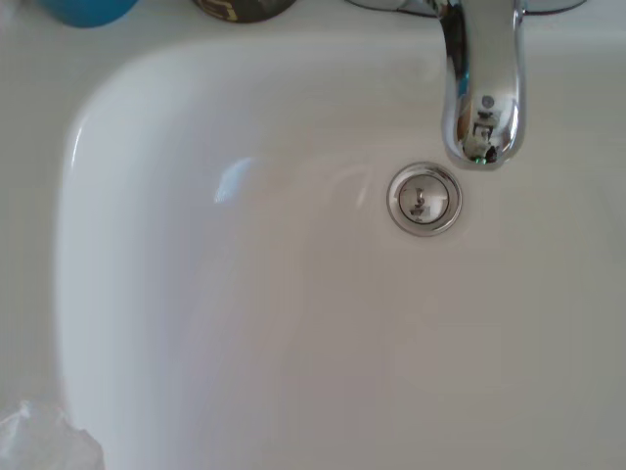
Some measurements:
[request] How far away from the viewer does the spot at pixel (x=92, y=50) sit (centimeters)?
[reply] 32.6 centimeters.
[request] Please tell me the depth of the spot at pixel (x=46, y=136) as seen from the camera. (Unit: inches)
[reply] 12.6 inches.
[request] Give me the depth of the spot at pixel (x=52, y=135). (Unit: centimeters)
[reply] 32.1 centimeters.
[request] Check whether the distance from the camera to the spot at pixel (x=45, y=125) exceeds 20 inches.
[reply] No.
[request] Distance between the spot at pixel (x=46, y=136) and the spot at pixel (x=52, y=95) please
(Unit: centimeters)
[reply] 2.3 centimeters.
